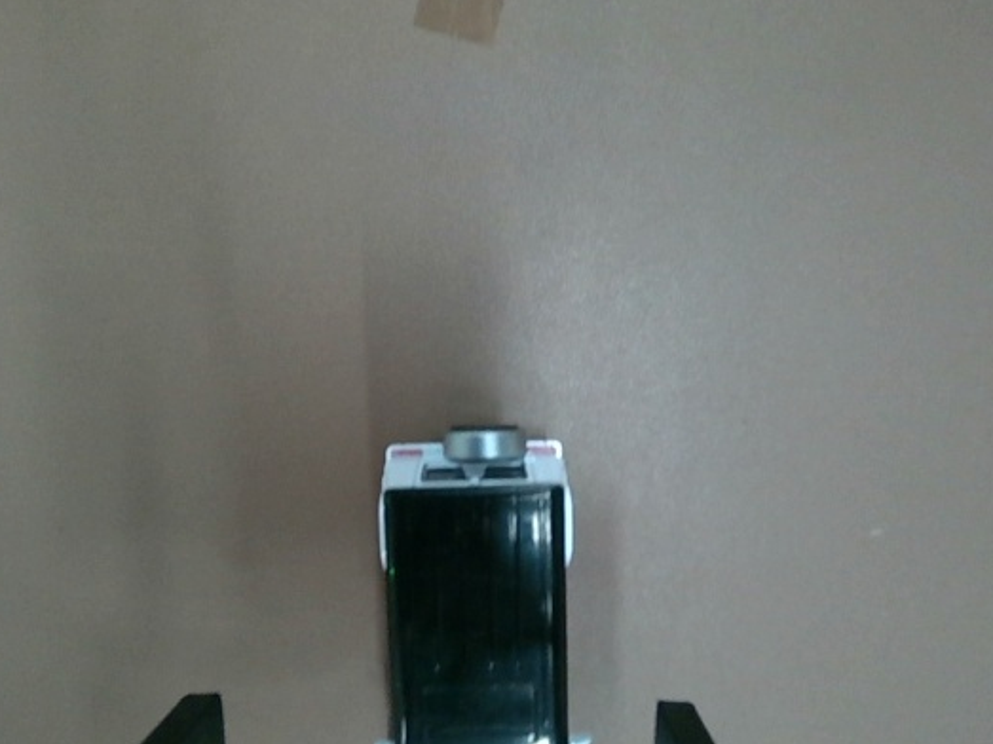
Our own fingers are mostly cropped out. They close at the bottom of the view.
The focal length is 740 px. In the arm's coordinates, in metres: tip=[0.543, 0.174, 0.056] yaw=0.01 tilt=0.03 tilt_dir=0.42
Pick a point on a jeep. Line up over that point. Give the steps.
Jeep: at (475, 657)
Going straight down, the gripper lands at: (448, 686)
Gap right in the picture ≈ 0.006 m
Gap up in the picture ≈ 0.007 m
Picture right, in the arm's axes = (cos(yaw), sin(yaw)) = (cos(0.01), sin(0.01)) = (1.000, 0.010)
Picture up, in the arm's axes = (-sin(yaw), cos(yaw)) = (-0.010, 1.000)
Move = gap right · picture right + gap up · picture up = 0.006 · (1.000, 0.010) + 0.007 · (-0.010, 1.000) = (0.006, 0.007) m
Goal = tip + move = (0.543, 0.174) + (0.006, 0.007) = (0.549, 0.181) m
Length of the move = √(0.006² + 0.007²) = 0.009 m
Lined up to begin with (within 0.02 m)? 0.009 < 0.02, so yes
